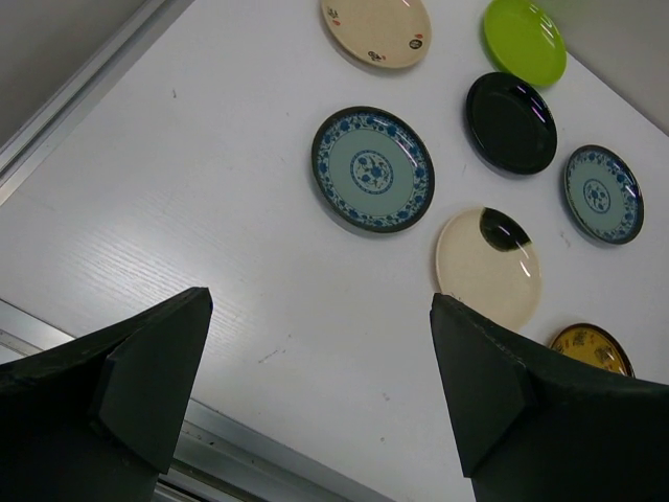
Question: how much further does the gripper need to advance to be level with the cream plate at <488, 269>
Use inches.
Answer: Roughly 8.7in.

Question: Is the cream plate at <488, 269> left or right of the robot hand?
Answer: Right.

